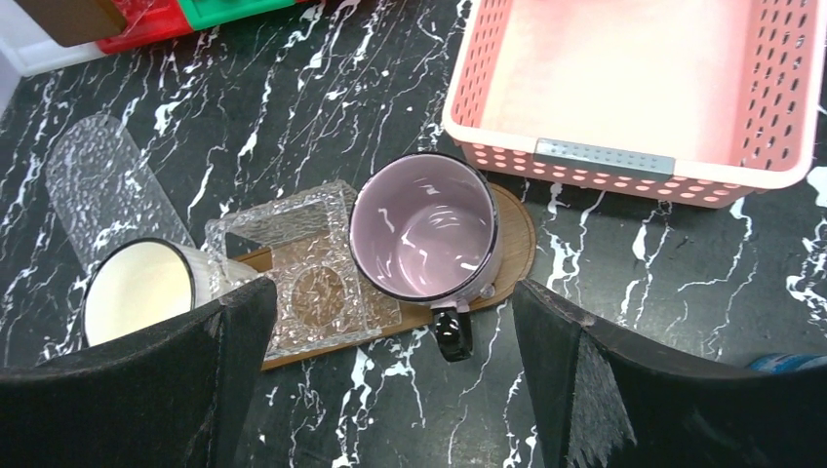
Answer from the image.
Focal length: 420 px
Q1. I need the approach-axis distance from the fingertips to the lilac mug. [centimeters]
A1. 12.2 cm

Q2. How far should you strafe to line up with the lilac mug? [centimeters]
A2. right: 1.9 cm

